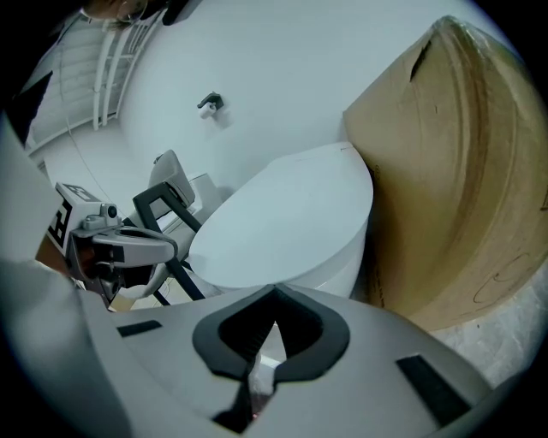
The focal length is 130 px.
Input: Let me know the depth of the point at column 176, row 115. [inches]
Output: From the viewpoint of this photo, the point at column 176, row 115 is 32.8 inches away.
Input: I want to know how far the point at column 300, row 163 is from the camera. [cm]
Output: Seen from the camera, the point at column 300, row 163 lies at a depth of 41.0 centimetres.
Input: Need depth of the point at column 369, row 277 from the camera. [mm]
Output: In this image, the depth of the point at column 369, row 277 is roughly 388 millimetres.
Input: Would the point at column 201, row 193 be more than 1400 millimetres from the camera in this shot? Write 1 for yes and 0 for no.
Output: 0
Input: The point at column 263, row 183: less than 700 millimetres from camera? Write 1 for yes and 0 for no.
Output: 1
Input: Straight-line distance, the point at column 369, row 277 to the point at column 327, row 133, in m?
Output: The point at column 369, row 277 and the point at column 327, row 133 sit about 0.775 metres from each other.
